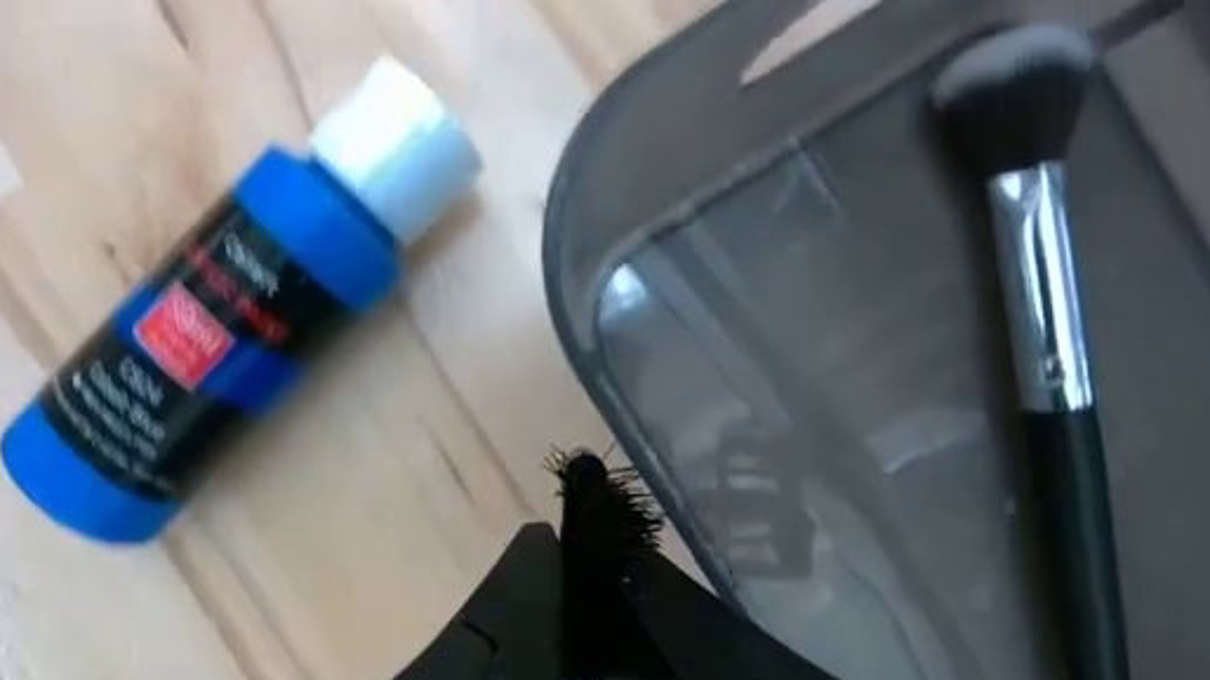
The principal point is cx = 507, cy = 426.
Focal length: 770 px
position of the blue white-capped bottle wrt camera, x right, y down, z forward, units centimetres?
[-4.8, -2.2, 13.0]
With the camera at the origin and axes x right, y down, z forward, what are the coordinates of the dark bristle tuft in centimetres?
[1.2, 1.0, 10.3]
